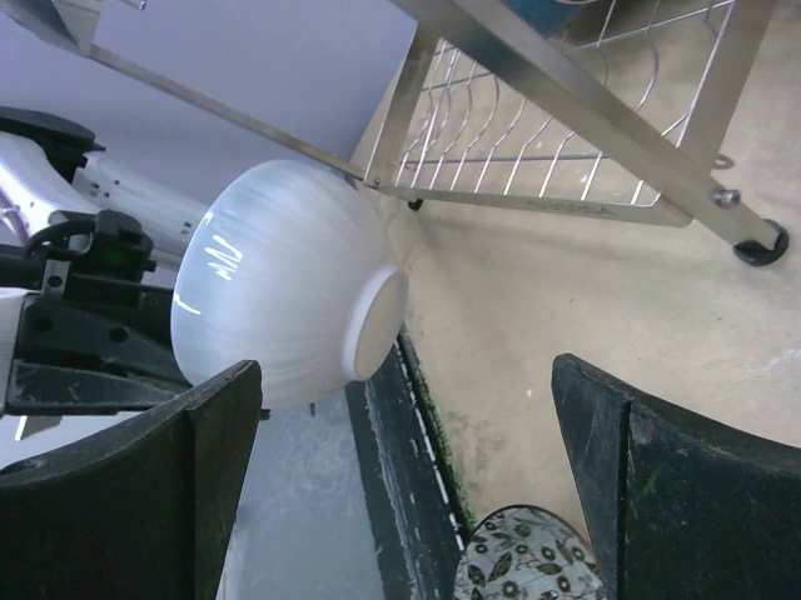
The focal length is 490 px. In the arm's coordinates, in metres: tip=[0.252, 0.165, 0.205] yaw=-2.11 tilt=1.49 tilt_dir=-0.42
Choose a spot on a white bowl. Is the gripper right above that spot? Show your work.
White bowl: pixel (290, 284)
Where the gripper would land: (728, 446)
Error right in the image ≈ -0.042 m
Error up in the image ≈ 0.041 m
Image right, in the arm's axes = (cos(yaw), sin(yaw)) = (cos(-2.11), sin(-2.11)) = (-0.513, -0.858)
Image up, in the arm's axes = (-sin(yaw), cos(yaw)) = (0.858, -0.513)
Move = error right × image right + error up × image up = -0.042 × (-0.513, -0.858) + 0.041 × (0.858, -0.513) = (0.057, 0.015) m
Goal = tip + move = (0.252, 0.165) + (0.057, 0.015) = (0.309, 0.180) m
Length of the move = √(0.057² + 0.015²) = 0.059 m
Lined up (within 0.02 m)? 0.059 ≥ 0.02, so no
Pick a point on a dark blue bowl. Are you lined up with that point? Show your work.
Dark blue bowl: pixel (543, 19)
Where the gripper would land: (728, 446)
Error right in the image ≈ 0.004 m
Error up in the image ≈ 0.299 m
Image right, in the arm's axes = (cos(yaw), sin(yaw)) = (cos(-2.11), sin(-2.11)) = (-0.513, -0.858)
Image up, in the arm's axes = (-sin(yaw), cos(yaw)) = (0.858, -0.513)
Move = error right × image right + error up × image up = 0.004 × (-0.513, -0.858) + 0.299 × (0.858, -0.513) = (0.254, -0.157) m
Goal = tip + move = (0.252, 0.165) + (0.254, -0.157) = (0.506, 0.008) m
Length of the move = √(0.254² + (-0.157)²) = 0.299 m
Lined up (within 0.02 m)? 0.299 ≥ 0.02, so no
